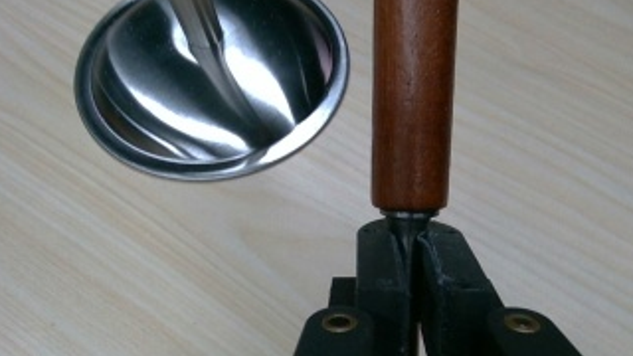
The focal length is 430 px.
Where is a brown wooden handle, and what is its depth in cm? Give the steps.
Pixel: (414, 26)
Edge pixels: (375, 101), (452, 102)
Size in pixels = √((452 − 375)² + (102 − 101)²) = 77 px
True size ≈ 1.6 cm
Depth = focal length × true size / size in pixels = 430 × 1.6 / 77 = 8.9 cm
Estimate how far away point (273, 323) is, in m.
0.190
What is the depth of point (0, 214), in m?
0.204
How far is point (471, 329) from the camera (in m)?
0.075
